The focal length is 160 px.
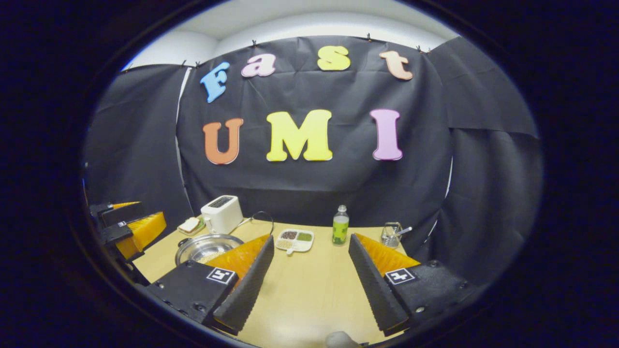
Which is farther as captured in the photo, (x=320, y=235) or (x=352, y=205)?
(x=352, y=205)

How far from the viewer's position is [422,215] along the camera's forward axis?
75.8 cm

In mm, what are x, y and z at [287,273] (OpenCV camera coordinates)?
(-83, 377, 440)

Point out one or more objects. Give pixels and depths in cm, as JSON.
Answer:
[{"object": "light wooden worktop", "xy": [319, 285], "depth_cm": 38.3}]

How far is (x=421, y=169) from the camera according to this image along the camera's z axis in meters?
0.708

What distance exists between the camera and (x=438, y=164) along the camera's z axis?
0.678 metres

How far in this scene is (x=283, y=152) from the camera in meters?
0.796

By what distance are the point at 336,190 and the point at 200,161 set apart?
873mm

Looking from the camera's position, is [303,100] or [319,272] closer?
[319,272]

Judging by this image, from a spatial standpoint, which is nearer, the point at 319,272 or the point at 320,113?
the point at 319,272

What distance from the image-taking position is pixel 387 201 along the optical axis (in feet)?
2.574

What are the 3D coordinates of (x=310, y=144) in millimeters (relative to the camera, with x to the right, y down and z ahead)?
(-1, -195, 785)

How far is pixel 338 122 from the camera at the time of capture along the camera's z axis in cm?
74.5

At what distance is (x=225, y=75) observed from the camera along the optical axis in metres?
0.698

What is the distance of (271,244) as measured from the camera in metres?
0.135

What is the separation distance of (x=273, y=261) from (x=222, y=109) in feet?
3.137

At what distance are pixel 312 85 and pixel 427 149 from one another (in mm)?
758

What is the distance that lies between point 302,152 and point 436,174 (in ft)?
2.640
